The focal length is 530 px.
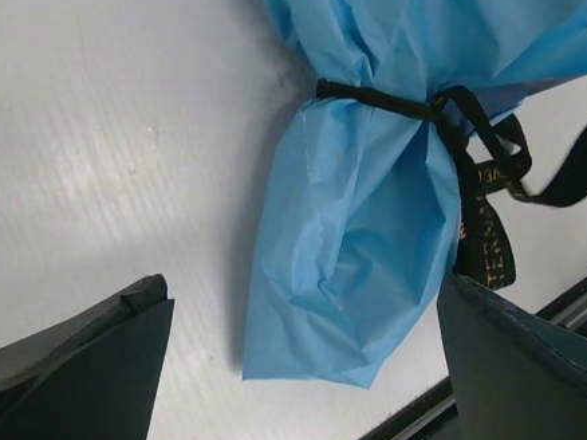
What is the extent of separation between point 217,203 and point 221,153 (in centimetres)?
2.7

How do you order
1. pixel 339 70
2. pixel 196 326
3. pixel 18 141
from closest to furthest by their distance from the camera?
pixel 18 141
pixel 339 70
pixel 196 326

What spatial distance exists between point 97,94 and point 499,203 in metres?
0.295

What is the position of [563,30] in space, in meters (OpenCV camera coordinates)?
(0.144, -0.101, 0.275)

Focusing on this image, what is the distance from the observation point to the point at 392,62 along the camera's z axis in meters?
0.261

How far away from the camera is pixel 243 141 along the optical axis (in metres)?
0.291

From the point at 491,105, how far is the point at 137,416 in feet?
0.841

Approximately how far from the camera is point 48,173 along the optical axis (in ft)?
0.799

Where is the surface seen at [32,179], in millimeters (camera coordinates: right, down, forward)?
(-118, -18, 241)

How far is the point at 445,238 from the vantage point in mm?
273

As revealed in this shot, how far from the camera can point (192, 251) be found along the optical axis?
0.280 m

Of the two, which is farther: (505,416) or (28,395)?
(505,416)

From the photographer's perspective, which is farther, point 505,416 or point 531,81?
point 531,81

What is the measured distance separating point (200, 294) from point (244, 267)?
0.029 metres

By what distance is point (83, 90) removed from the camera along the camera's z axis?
0.249m

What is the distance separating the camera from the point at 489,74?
27.2 centimetres

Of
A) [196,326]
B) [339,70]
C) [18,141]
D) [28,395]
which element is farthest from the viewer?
[196,326]

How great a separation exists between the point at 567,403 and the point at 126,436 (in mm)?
88

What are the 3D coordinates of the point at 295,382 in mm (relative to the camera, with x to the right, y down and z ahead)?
(1, 98, 316)

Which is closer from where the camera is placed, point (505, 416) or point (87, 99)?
point (505, 416)

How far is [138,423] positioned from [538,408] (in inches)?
3.41

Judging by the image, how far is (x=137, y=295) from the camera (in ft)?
0.407

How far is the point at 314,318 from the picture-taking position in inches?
10.65
